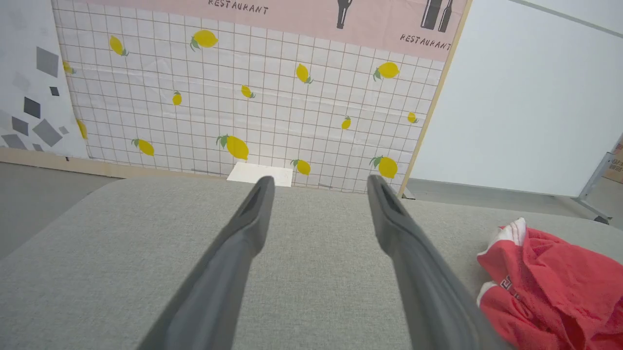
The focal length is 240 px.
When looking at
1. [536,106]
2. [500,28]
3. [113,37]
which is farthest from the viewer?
[536,106]

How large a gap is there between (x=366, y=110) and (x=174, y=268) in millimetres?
764

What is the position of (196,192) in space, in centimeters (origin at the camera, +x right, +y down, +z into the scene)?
(-17.9, 4.1, 38.4)

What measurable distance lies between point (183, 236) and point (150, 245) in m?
0.036

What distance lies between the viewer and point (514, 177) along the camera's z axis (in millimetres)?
1194

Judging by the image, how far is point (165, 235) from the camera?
0.291 meters

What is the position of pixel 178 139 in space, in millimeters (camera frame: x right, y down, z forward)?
(-487, -103, 894)

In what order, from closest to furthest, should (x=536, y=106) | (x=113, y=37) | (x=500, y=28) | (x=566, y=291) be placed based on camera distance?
1. (x=566, y=291)
2. (x=113, y=37)
3. (x=500, y=28)
4. (x=536, y=106)

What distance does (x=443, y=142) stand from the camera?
110.2cm

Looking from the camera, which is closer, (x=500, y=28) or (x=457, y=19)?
(x=457, y=19)

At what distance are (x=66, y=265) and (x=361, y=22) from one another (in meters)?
0.850

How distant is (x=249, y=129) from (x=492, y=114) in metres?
1.054

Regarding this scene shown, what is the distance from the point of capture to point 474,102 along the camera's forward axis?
1017 mm

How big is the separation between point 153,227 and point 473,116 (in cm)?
122.7

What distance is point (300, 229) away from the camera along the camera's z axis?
1.079ft

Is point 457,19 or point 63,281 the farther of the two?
point 457,19

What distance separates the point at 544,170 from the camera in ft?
3.871

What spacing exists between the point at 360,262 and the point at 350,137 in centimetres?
66.1

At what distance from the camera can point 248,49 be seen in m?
0.759

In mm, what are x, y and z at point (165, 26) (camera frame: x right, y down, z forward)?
(-439, -431, 721)

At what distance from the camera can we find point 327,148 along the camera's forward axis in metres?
0.921

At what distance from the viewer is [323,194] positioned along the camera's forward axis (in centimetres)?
43.2
